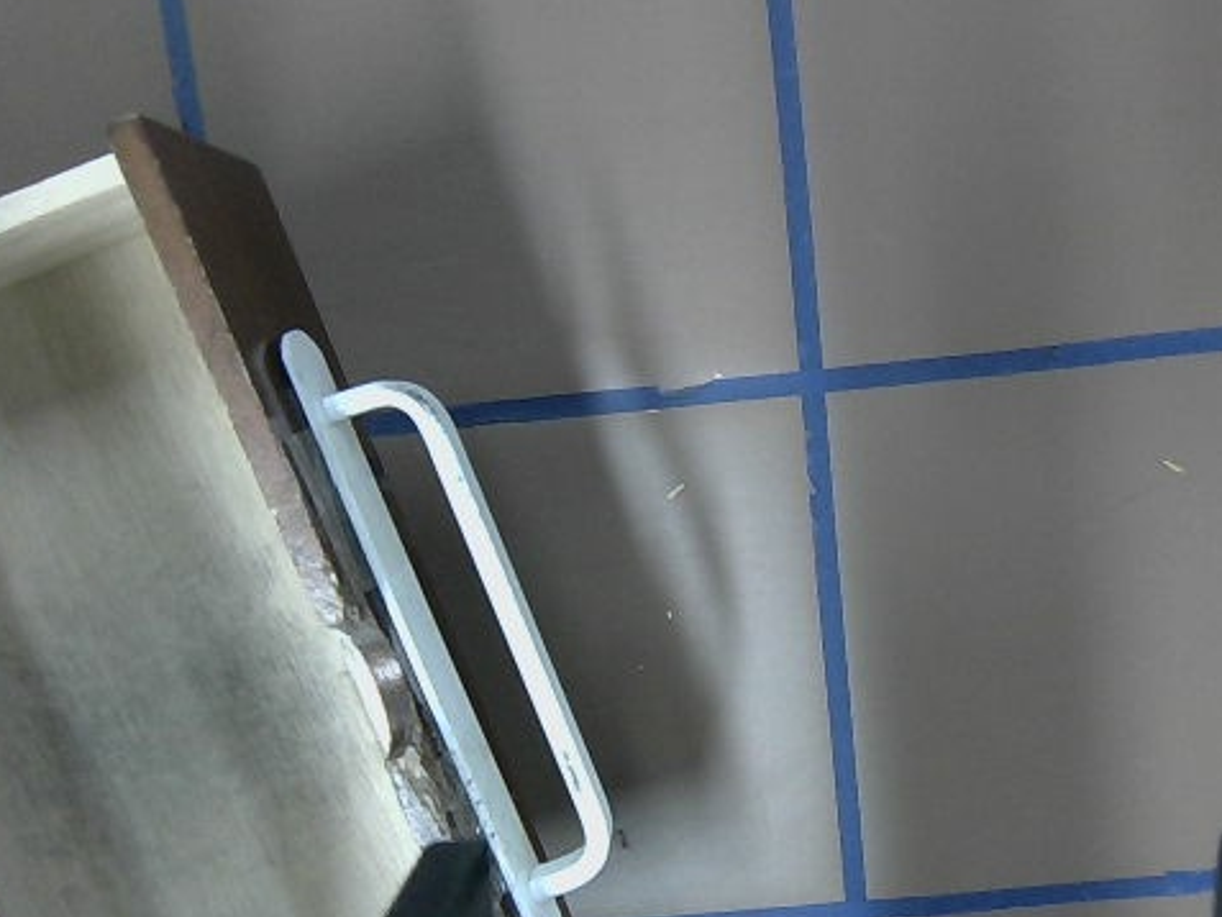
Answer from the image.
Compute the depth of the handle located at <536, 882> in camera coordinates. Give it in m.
0.364

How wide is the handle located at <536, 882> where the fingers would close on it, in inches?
1.4

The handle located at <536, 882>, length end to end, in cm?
16.2

